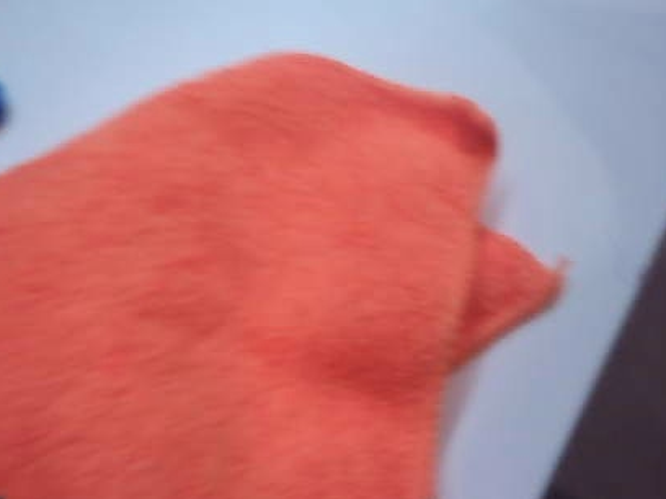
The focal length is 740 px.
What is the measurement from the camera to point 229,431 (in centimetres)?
13.4

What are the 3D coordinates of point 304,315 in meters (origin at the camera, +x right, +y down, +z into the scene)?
(-0.006, 0.013, 0.151)

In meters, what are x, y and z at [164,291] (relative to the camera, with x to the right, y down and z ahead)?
(-0.034, 0.008, 0.146)

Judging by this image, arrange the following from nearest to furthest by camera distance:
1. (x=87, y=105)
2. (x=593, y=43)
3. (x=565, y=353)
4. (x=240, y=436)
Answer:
(x=240, y=436)
(x=565, y=353)
(x=87, y=105)
(x=593, y=43)

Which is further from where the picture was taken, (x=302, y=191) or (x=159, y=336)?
(x=302, y=191)

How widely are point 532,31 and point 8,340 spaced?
0.189 meters

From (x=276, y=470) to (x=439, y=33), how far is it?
0.522ft

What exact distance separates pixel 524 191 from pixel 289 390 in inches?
3.81

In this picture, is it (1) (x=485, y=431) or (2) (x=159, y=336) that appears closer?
(2) (x=159, y=336)

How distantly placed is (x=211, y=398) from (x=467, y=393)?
61mm

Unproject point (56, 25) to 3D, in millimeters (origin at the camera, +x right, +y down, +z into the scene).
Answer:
(-84, -68, 219)

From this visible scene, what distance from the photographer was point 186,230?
0.157m

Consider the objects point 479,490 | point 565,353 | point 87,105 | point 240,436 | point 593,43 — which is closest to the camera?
point 240,436

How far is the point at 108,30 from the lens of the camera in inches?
8.69

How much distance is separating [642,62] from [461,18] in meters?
0.059

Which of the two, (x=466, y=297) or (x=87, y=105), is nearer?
(x=466, y=297)

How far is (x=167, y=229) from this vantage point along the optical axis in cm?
15.6

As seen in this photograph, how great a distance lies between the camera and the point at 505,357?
0.175m

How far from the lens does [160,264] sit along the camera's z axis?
5.88 inches

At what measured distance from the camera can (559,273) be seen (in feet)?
0.625

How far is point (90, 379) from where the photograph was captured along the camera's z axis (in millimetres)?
134

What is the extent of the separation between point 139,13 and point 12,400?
0.138 metres

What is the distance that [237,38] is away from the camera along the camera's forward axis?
0.744ft
